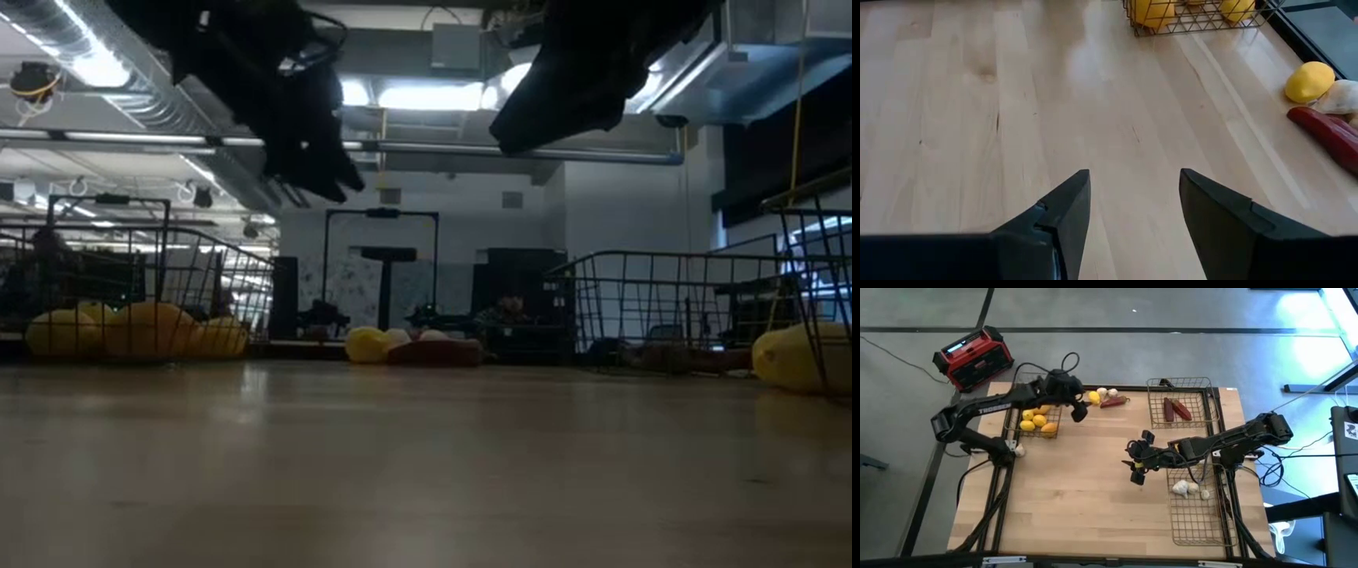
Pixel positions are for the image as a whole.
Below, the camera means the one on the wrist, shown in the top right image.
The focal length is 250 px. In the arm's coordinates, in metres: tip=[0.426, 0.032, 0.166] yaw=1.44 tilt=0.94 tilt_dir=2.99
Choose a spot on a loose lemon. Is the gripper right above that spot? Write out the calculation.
Loose lemon: pixel (1310, 81)
Spot straight below the gripper: (1112, 249)
Error right in the picture ≈ 0.259 m
Error up in the picture ≈ 0.201 m
Picture right, in the arm's axes = (cos(yaw), sin(yaw)) = (cos(1.44), sin(1.44)) = (0.130, 0.991)
Picture up, in the arm's axes = (-sin(yaw), cos(yaw)) = (-0.991, 0.130)
Move = error right × picture right + error up × picture up = 0.259 × (0.130, 0.991) + 0.201 × (-0.991, 0.130) = (-0.166, 0.283) m
Goal = tip + move = (0.426, 0.032) + (-0.166, 0.283) = (0.260, 0.315) m
Length of the move = √((-0.166)² + 0.283²) = 0.328 m
Lined up (within 0.02 m)? 0.328 ≥ 0.02, so no
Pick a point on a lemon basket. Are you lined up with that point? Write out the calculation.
Lemon basket: pixel (1194, 16)
Spot straight below the gripper: (1112, 249)
Error right in the picture ≈ 0.149 m
Error up in the picture ≈ 0.389 m
Picture right, in the arm's axes = (cos(yaw), sin(yaw)) = (cos(1.44), sin(1.44)) = (0.130, 0.991)
Picture up, in the arm's axes = (-sin(yaw), cos(yaw)) = (-0.991, 0.130)
Move = error right × picture right + error up × picture up = 0.149 × (0.130, 0.991) + 0.389 × (-0.991, 0.130) = (-0.366, 0.198) m
Goal = tip + move = (0.426, 0.032) + (-0.366, 0.198) = (0.060, 0.230) m
Length of the move = √((-0.366)² + 0.198²) = 0.416 m
Lined up (within 0.02 m)? 0.416 ≥ 0.02, so no
